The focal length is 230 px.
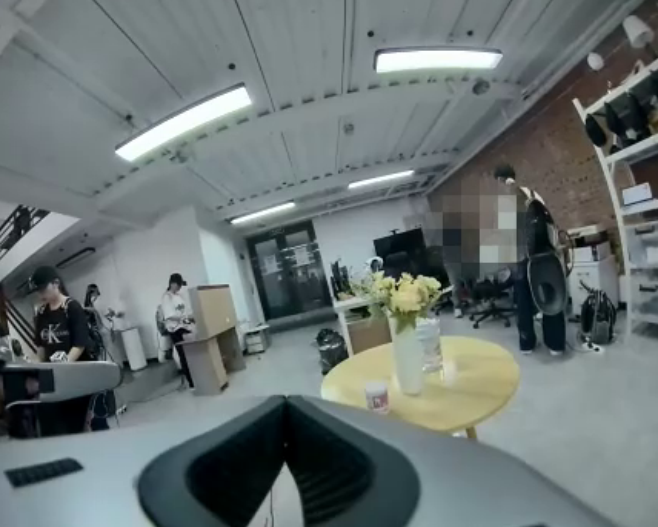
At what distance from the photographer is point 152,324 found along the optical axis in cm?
326.9

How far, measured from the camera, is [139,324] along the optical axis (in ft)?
10.67

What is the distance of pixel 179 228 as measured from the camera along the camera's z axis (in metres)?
3.44

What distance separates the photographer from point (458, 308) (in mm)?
3492

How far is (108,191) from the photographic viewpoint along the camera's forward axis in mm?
2174

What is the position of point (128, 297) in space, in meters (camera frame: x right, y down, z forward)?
(-3.678, 0.564, 3.278)

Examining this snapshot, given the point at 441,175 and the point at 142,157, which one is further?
the point at 441,175

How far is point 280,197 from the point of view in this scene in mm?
4346

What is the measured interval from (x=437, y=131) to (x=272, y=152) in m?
2.51

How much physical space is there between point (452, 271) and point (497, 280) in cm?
69.3

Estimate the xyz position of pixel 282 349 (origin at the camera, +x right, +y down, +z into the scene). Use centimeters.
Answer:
(-80.2, 152.1, 384.1)

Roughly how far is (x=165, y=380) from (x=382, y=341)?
11.081 ft

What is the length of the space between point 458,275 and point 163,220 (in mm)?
5000

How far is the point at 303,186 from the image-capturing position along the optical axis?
14.262ft

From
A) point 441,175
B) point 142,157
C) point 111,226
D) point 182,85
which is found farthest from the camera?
point 441,175

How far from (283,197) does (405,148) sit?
2391 millimetres

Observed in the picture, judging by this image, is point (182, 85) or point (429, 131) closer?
point (182, 85)

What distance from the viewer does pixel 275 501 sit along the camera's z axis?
82.1 cm

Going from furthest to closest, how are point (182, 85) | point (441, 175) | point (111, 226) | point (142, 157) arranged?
point (441, 175) → point (111, 226) → point (142, 157) → point (182, 85)

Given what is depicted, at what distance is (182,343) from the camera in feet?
7.55

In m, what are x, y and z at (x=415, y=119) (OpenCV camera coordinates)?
(1.296, -2.079, 3.089)

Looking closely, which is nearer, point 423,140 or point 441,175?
point 423,140

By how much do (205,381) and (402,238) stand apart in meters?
4.83
